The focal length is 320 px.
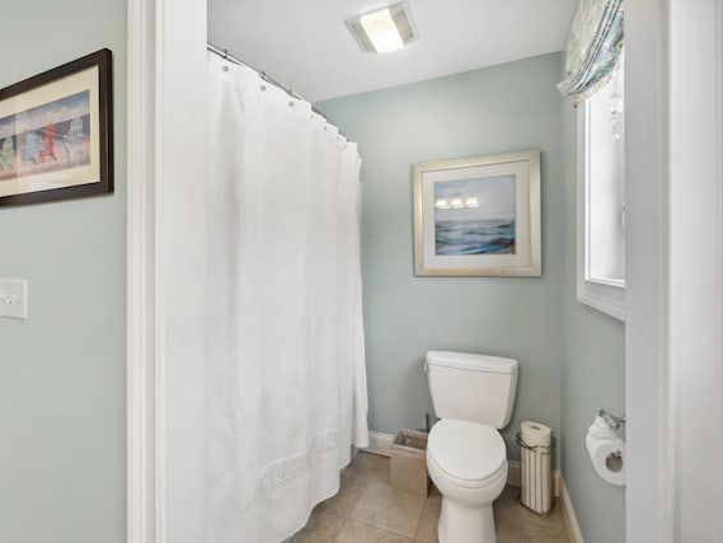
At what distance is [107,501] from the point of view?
69 centimetres

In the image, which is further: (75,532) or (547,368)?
(547,368)

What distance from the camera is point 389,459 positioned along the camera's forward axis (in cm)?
211

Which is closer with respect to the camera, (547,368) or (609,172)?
(609,172)

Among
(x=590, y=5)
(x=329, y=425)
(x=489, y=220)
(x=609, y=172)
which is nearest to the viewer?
(x=590, y=5)

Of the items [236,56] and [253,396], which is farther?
[236,56]

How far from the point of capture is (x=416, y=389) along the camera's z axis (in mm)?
2092

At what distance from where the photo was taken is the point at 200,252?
706 mm

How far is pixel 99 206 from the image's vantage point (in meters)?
0.70

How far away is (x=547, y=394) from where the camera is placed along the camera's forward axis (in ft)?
6.07

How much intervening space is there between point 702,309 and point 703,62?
0.30 metres

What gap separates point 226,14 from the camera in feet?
4.92

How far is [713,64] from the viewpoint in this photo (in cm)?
41

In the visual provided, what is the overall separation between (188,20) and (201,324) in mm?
659

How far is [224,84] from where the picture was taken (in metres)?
1.09

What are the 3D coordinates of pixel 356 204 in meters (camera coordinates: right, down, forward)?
(-0.04, -0.41, 1.95)

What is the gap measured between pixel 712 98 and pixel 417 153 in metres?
1.78

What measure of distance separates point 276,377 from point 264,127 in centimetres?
99

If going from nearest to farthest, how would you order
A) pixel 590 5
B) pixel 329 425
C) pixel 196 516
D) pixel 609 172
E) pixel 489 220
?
pixel 196 516 < pixel 590 5 < pixel 609 172 < pixel 329 425 < pixel 489 220

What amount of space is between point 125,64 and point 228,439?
44.3 inches

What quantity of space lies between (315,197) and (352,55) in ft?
3.02

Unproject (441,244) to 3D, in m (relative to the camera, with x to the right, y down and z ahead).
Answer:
(0.49, -0.17, 2.04)

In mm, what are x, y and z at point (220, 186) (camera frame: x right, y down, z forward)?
(-494, -297, 1096)
